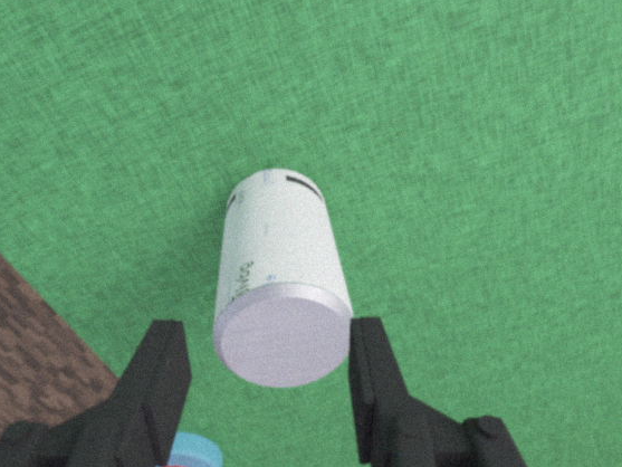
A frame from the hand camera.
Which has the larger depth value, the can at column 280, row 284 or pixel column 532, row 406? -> pixel column 532, row 406
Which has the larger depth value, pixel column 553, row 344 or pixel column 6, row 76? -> pixel column 553, row 344
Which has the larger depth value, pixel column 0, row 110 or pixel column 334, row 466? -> pixel column 334, row 466
